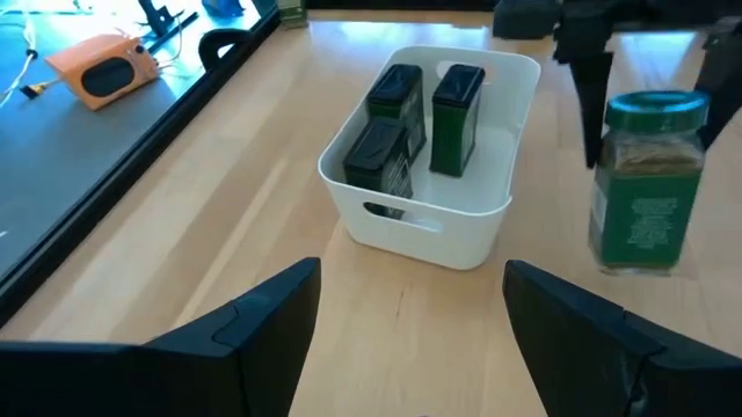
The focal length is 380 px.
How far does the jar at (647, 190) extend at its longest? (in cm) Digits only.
10.5

